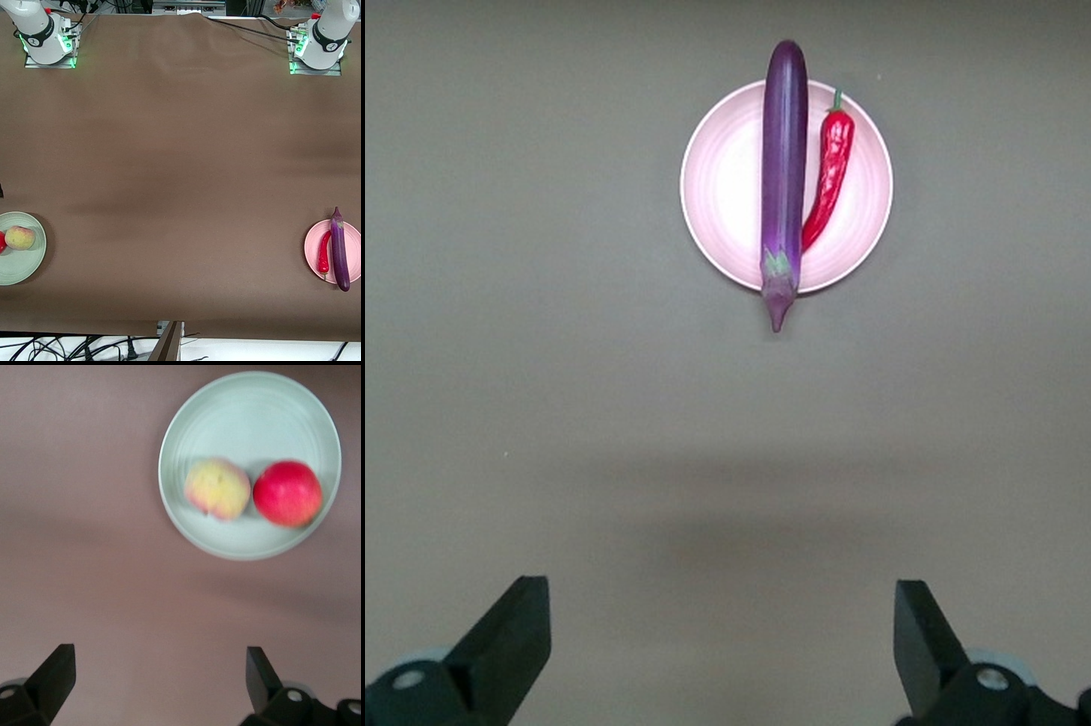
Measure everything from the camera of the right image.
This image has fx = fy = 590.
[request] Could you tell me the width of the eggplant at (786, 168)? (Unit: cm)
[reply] 3.7
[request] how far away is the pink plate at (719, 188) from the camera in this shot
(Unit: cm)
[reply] 55.8
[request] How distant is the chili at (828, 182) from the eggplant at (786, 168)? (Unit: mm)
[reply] 59
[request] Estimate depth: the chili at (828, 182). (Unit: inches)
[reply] 21.5
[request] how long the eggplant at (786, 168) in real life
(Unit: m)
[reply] 0.247
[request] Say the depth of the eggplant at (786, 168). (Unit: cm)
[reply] 50.3
